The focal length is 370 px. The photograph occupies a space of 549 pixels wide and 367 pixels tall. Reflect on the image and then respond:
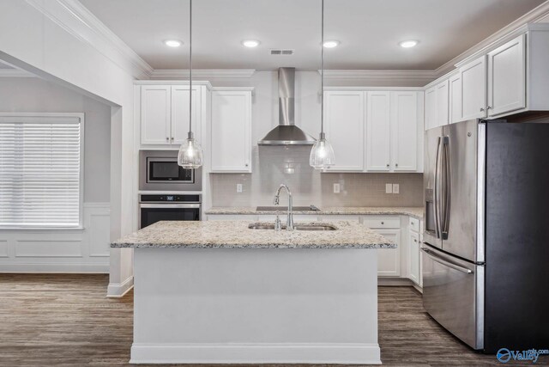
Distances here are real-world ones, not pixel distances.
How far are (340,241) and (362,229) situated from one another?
0.62 meters

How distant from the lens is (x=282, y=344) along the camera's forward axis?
2.66 m

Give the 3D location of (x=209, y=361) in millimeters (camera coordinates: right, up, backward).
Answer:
(-459, -1258, -2646)

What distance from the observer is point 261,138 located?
5.07 meters

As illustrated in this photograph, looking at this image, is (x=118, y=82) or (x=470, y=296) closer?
(x=470, y=296)

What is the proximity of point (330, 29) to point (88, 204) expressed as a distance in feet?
12.6

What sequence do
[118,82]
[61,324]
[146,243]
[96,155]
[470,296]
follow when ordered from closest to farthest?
[146,243] < [470,296] < [61,324] < [118,82] < [96,155]

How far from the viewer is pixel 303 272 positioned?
266cm

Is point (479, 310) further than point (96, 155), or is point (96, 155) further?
point (96, 155)

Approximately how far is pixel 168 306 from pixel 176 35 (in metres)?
2.66

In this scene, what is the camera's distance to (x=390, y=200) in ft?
16.7

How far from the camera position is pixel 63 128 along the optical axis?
5.06 meters

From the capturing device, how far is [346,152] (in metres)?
4.75

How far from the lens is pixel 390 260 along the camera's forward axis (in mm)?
4477

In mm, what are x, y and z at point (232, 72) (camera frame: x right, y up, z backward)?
(-561, 1493, -5039)

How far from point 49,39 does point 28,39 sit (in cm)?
28

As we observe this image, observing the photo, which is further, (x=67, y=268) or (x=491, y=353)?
(x=67, y=268)

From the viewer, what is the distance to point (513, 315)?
2768 millimetres

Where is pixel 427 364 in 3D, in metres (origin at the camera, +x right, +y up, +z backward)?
(1.09, -1.29, -2.66)

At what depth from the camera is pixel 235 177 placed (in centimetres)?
506

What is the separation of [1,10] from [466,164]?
3345mm

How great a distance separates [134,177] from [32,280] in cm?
196

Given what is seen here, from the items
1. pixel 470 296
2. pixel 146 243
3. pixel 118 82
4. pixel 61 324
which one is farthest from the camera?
pixel 118 82
